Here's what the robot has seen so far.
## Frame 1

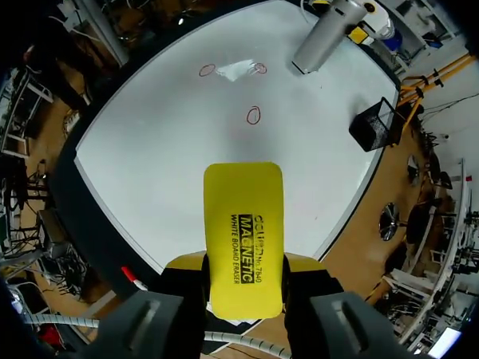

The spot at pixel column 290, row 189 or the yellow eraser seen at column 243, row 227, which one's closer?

That would be the yellow eraser seen at column 243, row 227.

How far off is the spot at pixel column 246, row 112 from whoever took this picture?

About 29.7 centimeters.

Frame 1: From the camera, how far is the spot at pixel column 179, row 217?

Roughly 27.6 centimeters.

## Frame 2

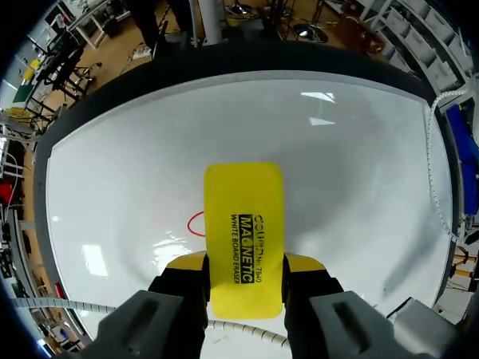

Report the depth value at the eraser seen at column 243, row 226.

The depth is 9.1 centimeters.

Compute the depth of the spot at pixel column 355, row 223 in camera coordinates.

Approximately 14.5 centimeters.

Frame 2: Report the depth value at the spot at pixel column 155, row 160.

Estimated at 16.2 centimeters.

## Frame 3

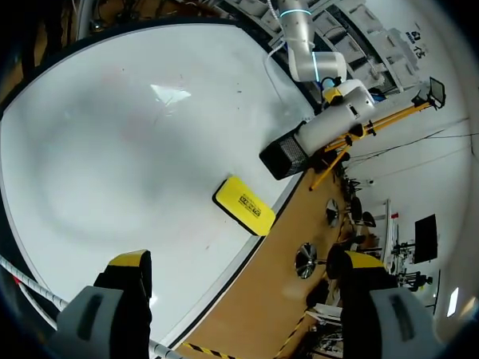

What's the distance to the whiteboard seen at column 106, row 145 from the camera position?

The depth is 19.1 centimeters.

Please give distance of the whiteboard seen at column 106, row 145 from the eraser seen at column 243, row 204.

About 23.7 centimeters, straight-line.

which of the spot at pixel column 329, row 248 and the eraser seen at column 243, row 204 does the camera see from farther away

The spot at pixel column 329, row 248 is the more distant one.

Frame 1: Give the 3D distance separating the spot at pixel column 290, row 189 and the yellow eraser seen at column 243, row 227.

About 22.0 centimeters.

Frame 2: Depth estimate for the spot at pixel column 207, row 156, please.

The depth is 16.0 centimeters.

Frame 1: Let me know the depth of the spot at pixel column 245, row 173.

I'd say 9.3 centimeters.

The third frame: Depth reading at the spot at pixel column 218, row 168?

The camera is 28.9 centimeters from the spot at pixel column 218, row 168.

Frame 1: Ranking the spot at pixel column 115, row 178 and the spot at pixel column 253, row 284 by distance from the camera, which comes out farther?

The spot at pixel column 115, row 178, by depth.

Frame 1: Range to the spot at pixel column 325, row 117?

Looks like 30.5 centimeters.

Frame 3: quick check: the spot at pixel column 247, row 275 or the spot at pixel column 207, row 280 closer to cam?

That would be the spot at pixel column 207, row 280.

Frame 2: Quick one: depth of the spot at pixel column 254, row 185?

Approximately 9.4 centimeters.

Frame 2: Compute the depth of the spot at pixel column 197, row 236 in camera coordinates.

The spot at pixel column 197, row 236 sits about 15.0 centimeters away.

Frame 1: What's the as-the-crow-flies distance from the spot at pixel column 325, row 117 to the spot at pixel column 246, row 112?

It's about 16.8 centimeters.

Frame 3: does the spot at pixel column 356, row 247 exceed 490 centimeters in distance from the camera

No.

